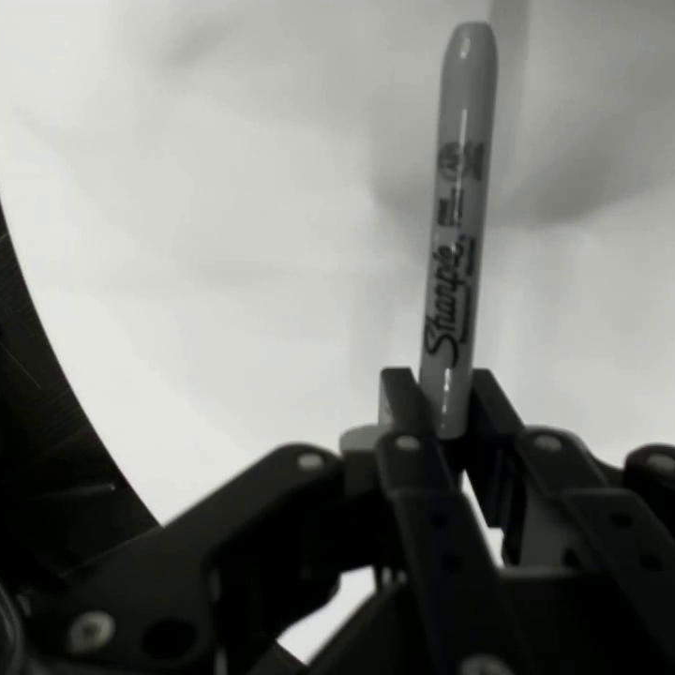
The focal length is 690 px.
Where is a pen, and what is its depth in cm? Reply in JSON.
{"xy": [458, 225], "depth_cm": 14.6}
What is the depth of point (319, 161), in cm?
21.7
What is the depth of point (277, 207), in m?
0.23
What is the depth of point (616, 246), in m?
0.20
